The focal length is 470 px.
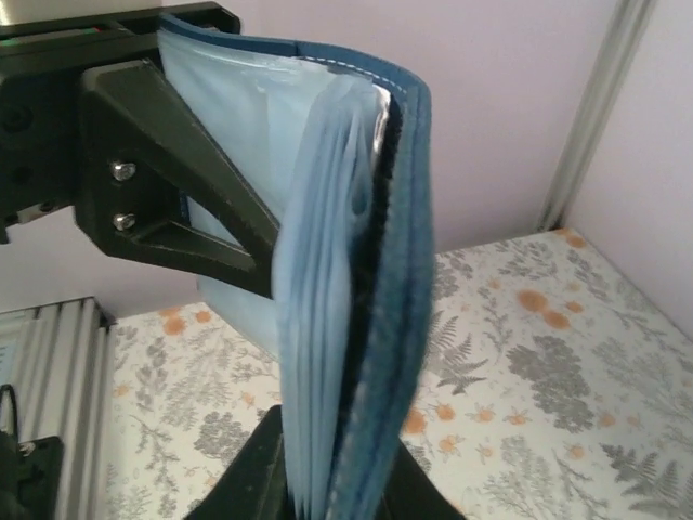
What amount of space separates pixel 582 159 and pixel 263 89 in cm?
70.5

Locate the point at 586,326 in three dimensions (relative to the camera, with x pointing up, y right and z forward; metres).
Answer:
(-0.086, 0.309, 0.616)

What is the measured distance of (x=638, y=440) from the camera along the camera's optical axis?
0.504 metres

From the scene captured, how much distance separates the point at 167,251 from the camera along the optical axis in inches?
5.70

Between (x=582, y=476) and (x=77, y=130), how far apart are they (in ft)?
1.747

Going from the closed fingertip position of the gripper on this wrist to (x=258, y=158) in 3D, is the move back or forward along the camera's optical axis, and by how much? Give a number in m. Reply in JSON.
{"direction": "forward", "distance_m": 0.025}

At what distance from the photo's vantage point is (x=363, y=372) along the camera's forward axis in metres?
0.061

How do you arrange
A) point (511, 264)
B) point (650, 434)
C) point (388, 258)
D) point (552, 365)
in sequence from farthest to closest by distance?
1. point (511, 264)
2. point (552, 365)
3. point (650, 434)
4. point (388, 258)

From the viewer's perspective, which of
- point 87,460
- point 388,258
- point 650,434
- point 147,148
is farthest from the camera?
point 650,434

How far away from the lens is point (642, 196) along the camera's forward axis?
63.0 centimetres

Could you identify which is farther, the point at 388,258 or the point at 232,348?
the point at 232,348

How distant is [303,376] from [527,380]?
555 mm

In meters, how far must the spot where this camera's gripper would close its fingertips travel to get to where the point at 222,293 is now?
0.076

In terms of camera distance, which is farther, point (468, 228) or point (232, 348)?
point (468, 228)

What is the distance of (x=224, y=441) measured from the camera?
492 millimetres

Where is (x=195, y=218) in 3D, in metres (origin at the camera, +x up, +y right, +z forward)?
(0.014, -0.050, 0.150)

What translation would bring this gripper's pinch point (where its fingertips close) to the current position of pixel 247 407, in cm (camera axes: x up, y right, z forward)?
(-13.4, -11.0, 42.7)

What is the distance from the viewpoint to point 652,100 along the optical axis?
1.931ft

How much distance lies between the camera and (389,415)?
0.061 m

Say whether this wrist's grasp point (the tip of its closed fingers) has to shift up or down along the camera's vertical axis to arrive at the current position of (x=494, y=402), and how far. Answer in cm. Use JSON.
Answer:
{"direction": "down", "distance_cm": 12.7}

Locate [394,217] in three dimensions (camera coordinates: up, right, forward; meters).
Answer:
(0.006, 0.007, 0.067)

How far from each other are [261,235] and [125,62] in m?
0.062

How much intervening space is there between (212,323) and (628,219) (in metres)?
0.587

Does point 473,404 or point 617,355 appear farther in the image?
point 617,355

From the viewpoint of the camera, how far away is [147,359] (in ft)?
1.861

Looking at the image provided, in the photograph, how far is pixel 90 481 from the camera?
1.506 ft

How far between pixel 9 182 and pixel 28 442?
47.5cm
